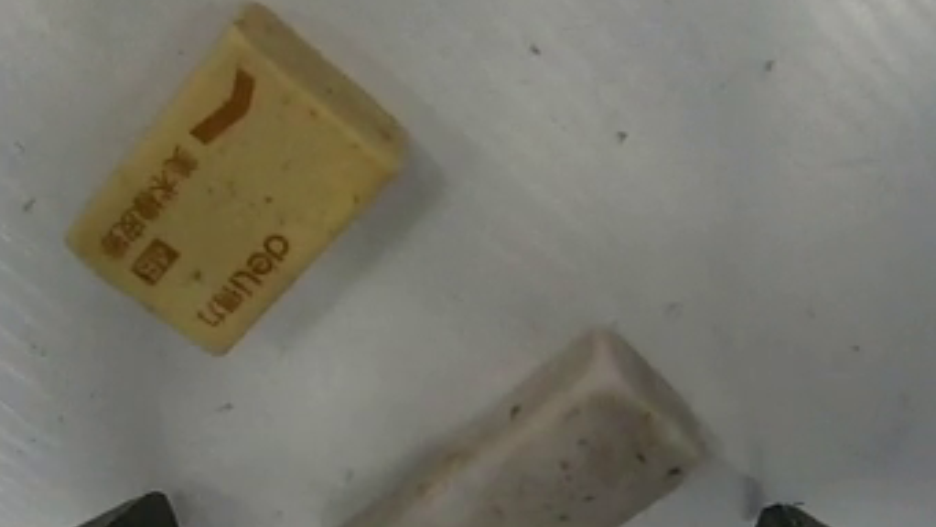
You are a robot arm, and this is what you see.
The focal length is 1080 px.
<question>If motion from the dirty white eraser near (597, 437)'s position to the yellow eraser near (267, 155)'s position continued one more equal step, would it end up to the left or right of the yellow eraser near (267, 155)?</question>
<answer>Left.</answer>
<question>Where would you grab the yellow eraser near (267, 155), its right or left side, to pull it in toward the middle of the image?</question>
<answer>Right.</answer>
